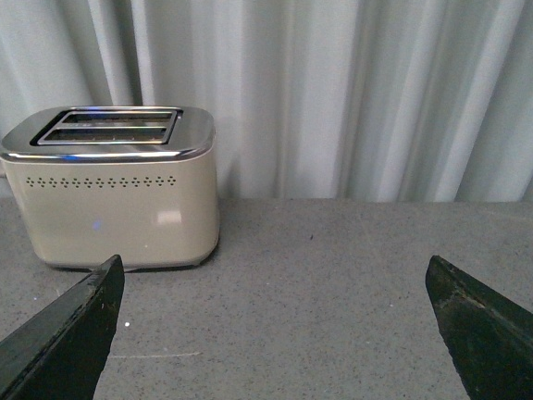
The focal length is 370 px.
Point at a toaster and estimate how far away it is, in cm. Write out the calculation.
Location: (117, 188)
Endpoints: (11, 188), (216, 188)
Size in the image = 216 − 11 = 205 px
Actual size ≈ 23.8 cm
Depth = focal length × actual size ÷ size in the image = 370 × 23.8 ÷ 205 = 43.0 cm
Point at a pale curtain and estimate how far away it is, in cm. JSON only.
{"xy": [357, 67], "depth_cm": 55.5}
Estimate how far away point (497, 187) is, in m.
0.653
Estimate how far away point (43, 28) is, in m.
0.507
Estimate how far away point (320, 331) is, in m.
0.413
